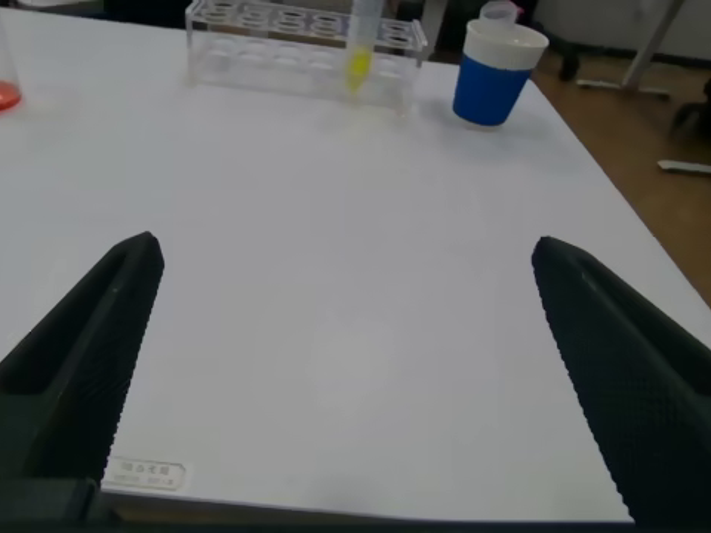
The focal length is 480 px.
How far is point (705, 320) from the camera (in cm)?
32.2
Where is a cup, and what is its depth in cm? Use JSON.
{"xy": [504, 46], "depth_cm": 43.8}
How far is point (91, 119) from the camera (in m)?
0.437
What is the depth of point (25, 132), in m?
0.408
